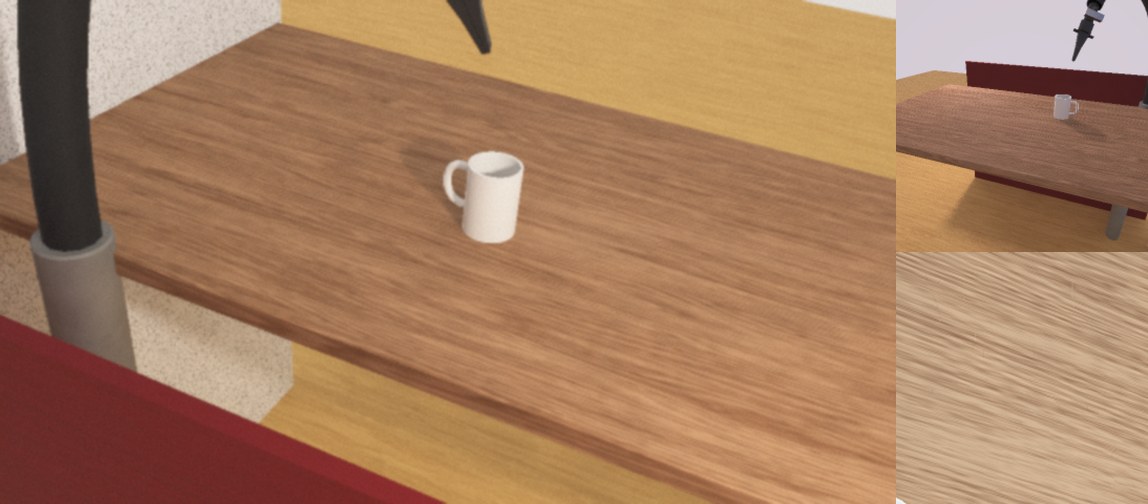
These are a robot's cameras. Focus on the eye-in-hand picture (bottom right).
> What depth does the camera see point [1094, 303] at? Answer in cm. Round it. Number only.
50
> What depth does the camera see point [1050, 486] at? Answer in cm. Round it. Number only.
44
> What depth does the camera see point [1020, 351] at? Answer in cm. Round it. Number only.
46
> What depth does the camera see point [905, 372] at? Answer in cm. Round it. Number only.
42
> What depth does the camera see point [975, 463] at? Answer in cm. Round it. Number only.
42
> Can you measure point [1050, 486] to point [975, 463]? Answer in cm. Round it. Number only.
6
